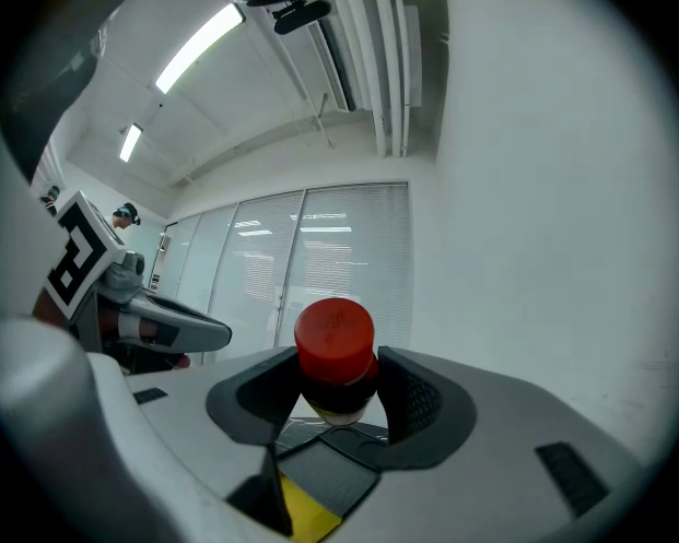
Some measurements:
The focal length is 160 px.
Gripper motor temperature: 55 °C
- Please tell me the depth of the spot at (313, 222) as seen from the camera. A rough figure will do. Tell me briefly.
- 1.6 m, roughly.
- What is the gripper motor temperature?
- The gripper motor temperature is 55 °C.
- What's the distance to the spot at (203, 166) from the camera position? A rough figure will do. Tell me briefly.
- 2.7 m from the camera.
- what is distance of the spot at (267, 136) to the camera
A rough figure will do. Tell me briefly.
- 2.1 m.
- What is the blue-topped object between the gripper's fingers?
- Its top is red, not blue; it looks like a capped bottle.
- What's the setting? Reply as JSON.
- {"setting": "indoor room with white walls and glass partitions"}
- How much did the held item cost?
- Can't tell from the photo.
